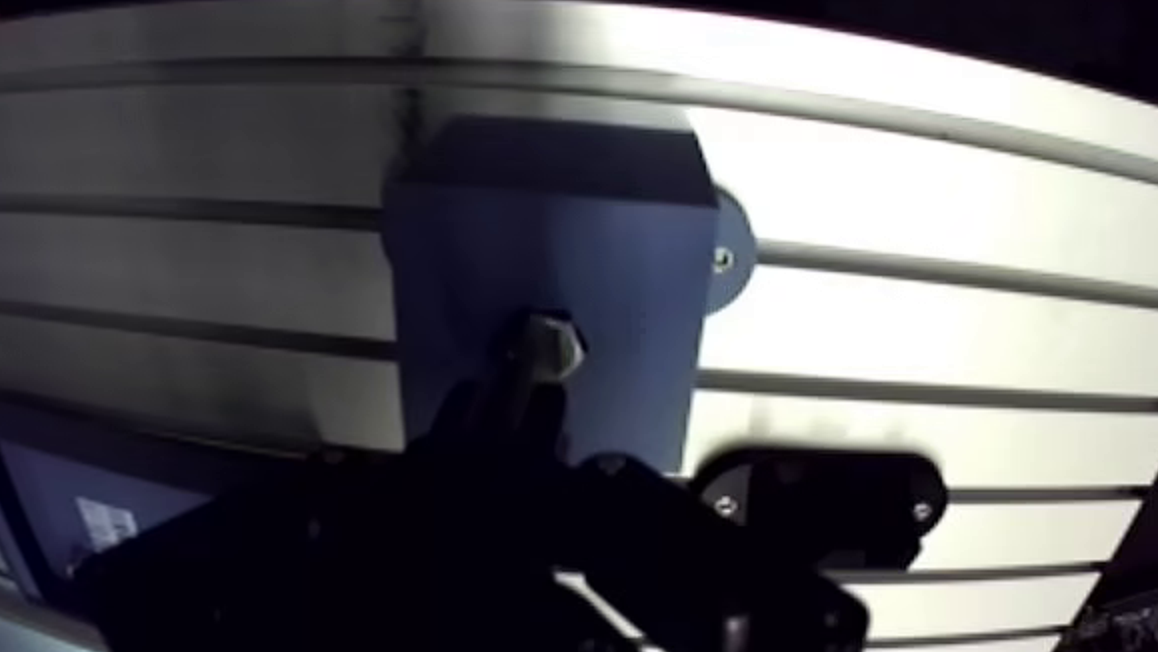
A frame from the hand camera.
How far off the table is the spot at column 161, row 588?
Measured up from the table, the spot at column 161, row 588 is at 6.4 in.
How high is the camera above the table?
The camera is 9.0 in above the table.
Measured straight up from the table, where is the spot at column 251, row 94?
Measured up from the table, the spot at column 251, row 94 is at 0.0 in.
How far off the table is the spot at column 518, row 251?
Measured up from the table, the spot at column 518, row 251 is at 2.8 in.
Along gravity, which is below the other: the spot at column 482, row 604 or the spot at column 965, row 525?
The one that's lower is the spot at column 965, row 525.
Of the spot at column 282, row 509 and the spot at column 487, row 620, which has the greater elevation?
The one that's higher is the spot at column 487, row 620.
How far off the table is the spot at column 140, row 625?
Measured up from the table, the spot at column 140, row 625 is at 6.6 in.
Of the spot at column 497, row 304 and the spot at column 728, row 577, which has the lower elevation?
Of the spot at column 497, row 304 and the spot at column 728, row 577, the spot at column 497, row 304 is lower.
